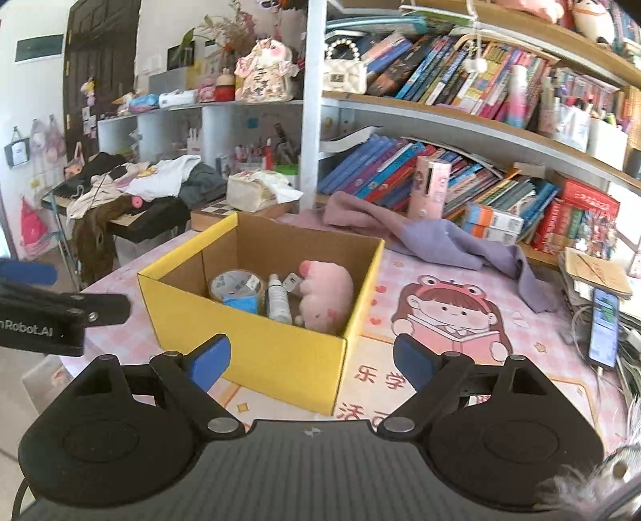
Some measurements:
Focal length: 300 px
Find a pink plush pig and give the pixel.
(x=325, y=297)
Locate the pink mat and estimate the distance from the camera (inches).
(x=527, y=347), 15.1 inches
Any yellow box in view?
yes
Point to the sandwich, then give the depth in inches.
no sandwich visible
Between the spot at pixel (x=457, y=222) and the white bottle at (x=279, y=301), what's the distance in inches? Just the number.
21.3
